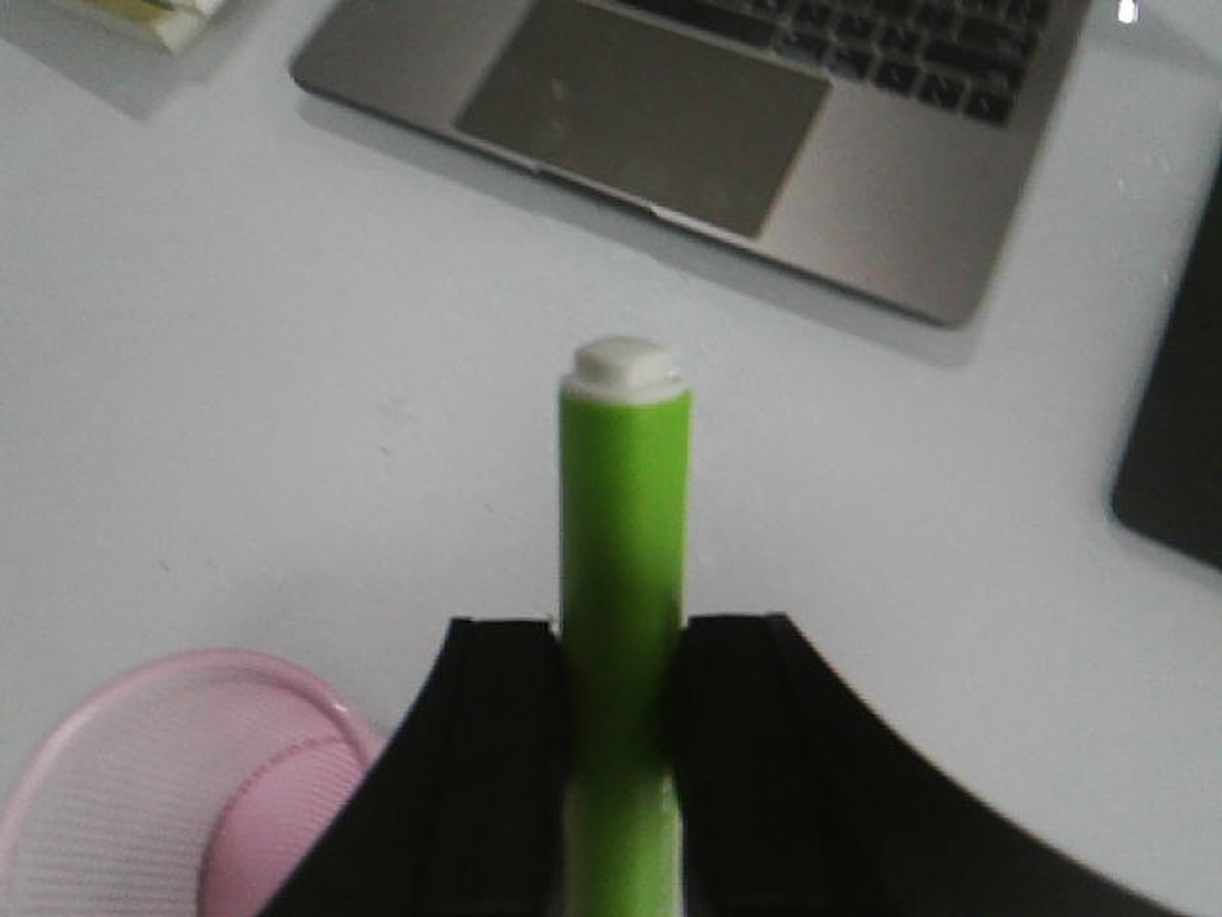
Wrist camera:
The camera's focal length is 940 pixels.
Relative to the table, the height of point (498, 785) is 22.0 cm.
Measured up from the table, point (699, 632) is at 19.8 cm.
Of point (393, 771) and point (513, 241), point (393, 771) is higher.
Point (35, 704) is 0.0 cm above the table.
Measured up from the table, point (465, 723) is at 21.4 cm.
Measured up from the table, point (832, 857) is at 22.2 cm.
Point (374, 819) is 22.4 cm above the table.
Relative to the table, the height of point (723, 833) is 22.1 cm.
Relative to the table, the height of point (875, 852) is 22.8 cm.
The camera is 30.8 cm above the table.
